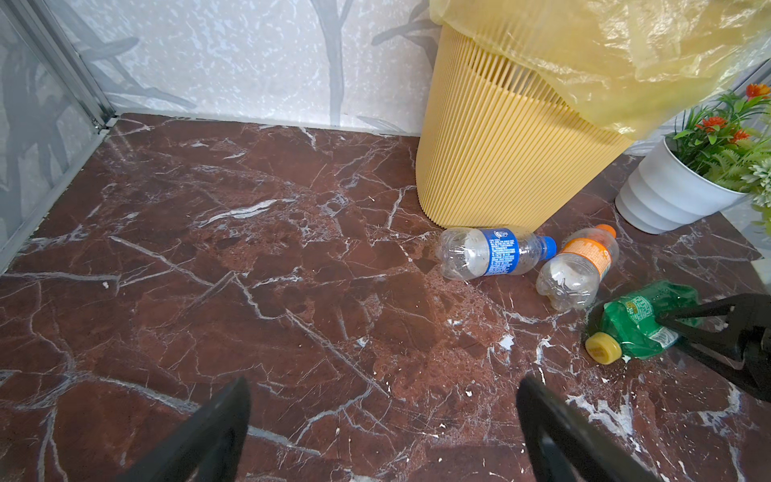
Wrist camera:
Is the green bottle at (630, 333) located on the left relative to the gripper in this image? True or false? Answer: False.
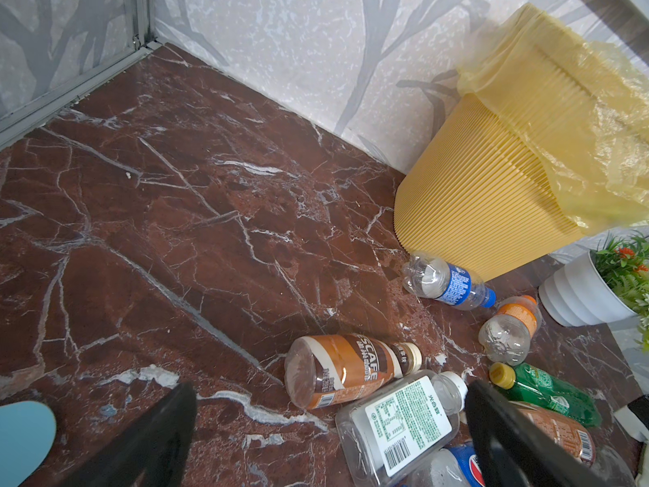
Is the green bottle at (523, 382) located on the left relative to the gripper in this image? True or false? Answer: False.
